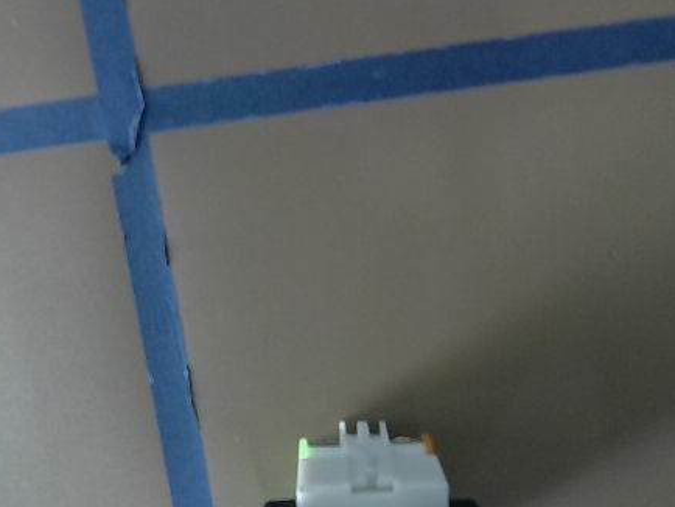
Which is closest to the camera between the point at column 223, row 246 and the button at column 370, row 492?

The button at column 370, row 492 is nearer.

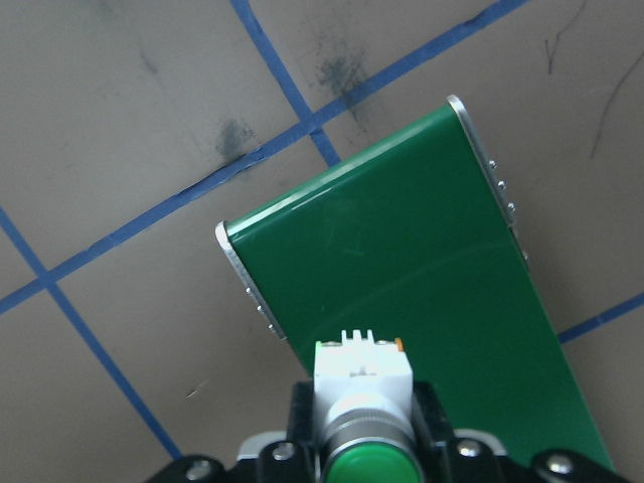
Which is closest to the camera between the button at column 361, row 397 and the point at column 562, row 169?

The button at column 361, row 397 is nearer.

